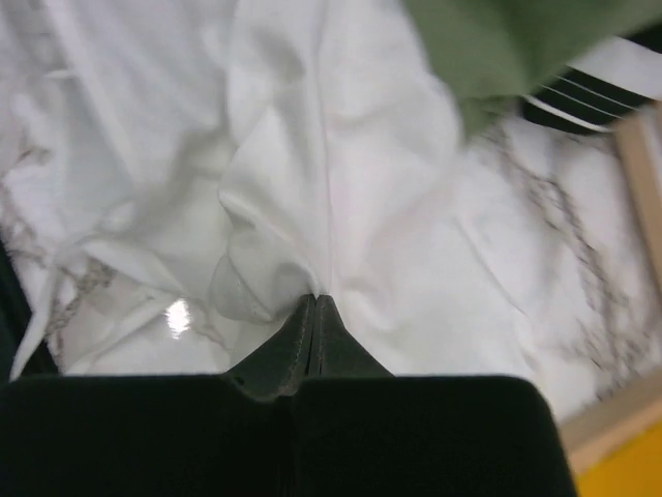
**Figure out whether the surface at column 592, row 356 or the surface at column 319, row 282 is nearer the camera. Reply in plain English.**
The surface at column 319, row 282 is nearer the lens.

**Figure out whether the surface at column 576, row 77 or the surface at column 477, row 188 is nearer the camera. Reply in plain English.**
The surface at column 576, row 77 is nearer the lens.

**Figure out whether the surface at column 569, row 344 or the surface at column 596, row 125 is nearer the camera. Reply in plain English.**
The surface at column 596, row 125 is nearer the lens.

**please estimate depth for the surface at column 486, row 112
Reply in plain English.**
The surface at column 486, row 112 sits about 21.4 cm away.

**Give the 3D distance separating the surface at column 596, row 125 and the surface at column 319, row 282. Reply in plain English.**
They're about 17.0 cm apart.

